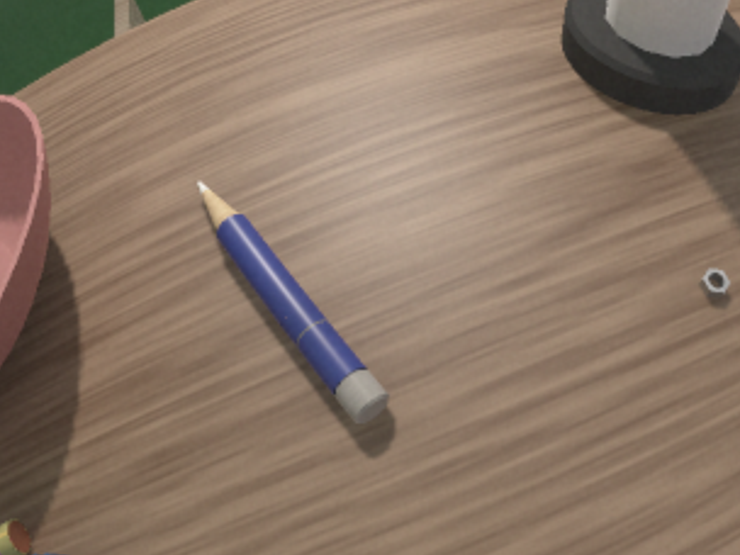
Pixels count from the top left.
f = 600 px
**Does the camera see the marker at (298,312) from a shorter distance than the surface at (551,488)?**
no

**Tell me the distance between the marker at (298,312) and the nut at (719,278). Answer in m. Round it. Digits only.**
0.15

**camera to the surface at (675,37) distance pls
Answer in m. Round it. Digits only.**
0.22

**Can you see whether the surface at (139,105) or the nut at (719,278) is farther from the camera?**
surface at (139,105)

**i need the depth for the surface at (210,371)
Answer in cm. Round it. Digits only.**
22

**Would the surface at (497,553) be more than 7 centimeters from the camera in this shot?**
yes

